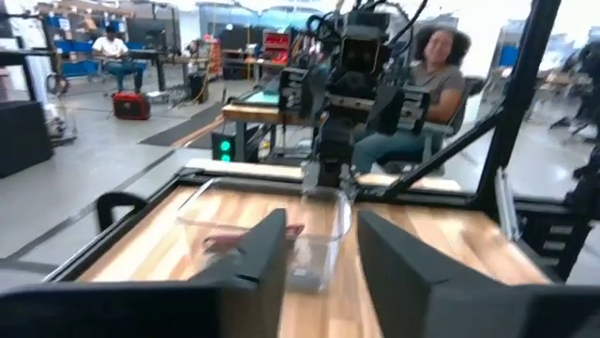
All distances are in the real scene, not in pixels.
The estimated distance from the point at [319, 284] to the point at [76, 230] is 2.14 m.
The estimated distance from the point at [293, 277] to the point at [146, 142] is 3.74 m.
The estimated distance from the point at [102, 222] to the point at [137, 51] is 5.55 m.
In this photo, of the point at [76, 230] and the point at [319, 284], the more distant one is the point at [76, 230].
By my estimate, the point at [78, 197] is 2.35 m from the camera.
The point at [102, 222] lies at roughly 0.59 m from the camera.
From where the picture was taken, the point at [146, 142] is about 3.64 m away.
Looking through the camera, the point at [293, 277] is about 0.44 m away.
